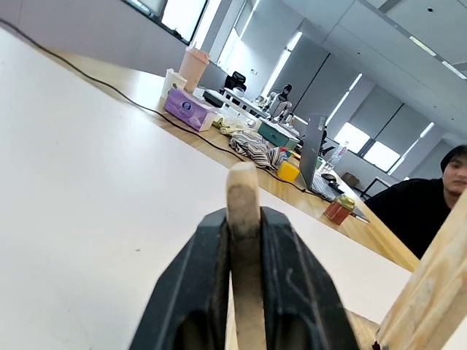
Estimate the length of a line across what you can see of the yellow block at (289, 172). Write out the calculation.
Real size ≈ 5.8 cm
Edge pixels: (279, 168), (296, 176)
Apparent size = sqrt((296 - 279)^2 + (176 - 168)^2) = 19 px
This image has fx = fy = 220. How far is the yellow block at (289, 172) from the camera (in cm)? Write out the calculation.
Distance = focal length * real size / apparent size = 220 * 5.8 / 19 = 67.2 cm
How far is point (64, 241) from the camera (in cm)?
16.2
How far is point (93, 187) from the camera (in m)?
0.220
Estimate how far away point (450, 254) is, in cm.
15.2
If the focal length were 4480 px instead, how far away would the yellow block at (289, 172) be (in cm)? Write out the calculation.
Distance = focal length * real size / apparent size = 4480 * 5.8 / 19 = 1367.6 cm
